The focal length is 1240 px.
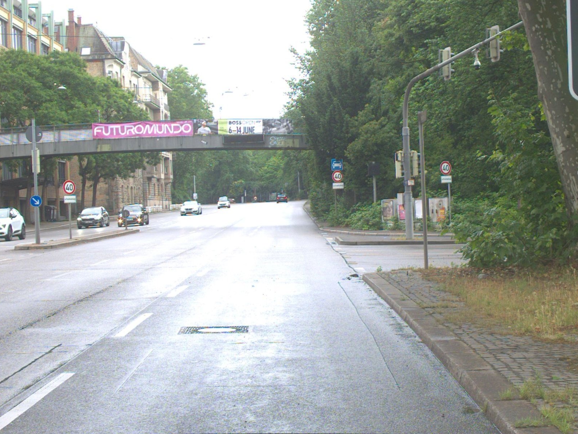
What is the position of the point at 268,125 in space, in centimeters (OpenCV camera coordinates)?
(-120, -548, 7474)

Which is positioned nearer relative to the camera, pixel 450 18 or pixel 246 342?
pixel 246 342

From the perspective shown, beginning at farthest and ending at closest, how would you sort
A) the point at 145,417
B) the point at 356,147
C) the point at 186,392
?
the point at 356,147
the point at 186,392
the point at 145,417

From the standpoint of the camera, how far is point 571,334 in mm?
12482

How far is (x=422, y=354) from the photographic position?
12.2m

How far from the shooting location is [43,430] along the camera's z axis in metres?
8.24

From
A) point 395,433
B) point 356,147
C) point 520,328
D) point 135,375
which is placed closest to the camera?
point 395,433

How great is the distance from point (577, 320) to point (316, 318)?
12.4ft

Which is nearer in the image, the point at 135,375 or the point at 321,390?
the point at 321,390

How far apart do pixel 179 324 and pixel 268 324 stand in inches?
44.4

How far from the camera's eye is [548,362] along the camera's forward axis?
34.9 feet

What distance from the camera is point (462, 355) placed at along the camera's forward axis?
11.2 metres

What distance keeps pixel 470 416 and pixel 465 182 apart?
164 feet

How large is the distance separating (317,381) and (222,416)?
77.6 inches

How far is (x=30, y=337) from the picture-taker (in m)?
14.3

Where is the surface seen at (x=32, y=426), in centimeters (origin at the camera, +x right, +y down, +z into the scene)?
(-175, 141, 842)

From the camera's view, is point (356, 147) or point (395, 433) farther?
point (356, 147)

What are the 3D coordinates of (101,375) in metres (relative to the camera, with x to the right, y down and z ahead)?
(-1.65, 1.38, 10.87)

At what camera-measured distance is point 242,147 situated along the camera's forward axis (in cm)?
7649

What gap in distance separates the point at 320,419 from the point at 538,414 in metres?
1.50

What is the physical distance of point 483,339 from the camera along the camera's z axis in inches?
484

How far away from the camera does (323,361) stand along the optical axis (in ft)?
38.3

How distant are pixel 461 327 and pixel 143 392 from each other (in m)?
4.57
